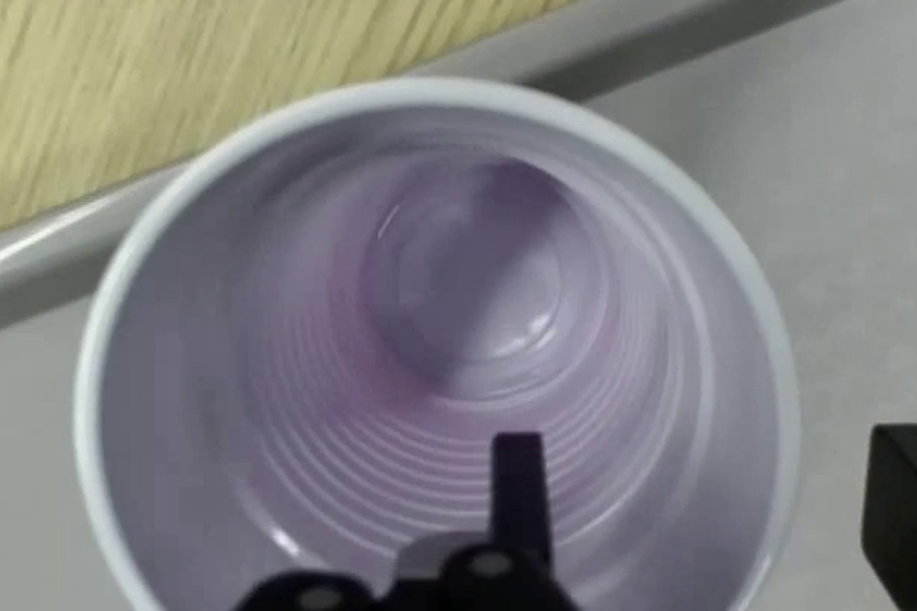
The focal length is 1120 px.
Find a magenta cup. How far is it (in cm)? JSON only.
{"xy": [432, 271], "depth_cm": 25.5}
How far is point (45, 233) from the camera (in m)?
0.240
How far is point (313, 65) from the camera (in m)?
0.248
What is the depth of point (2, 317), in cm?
25.9
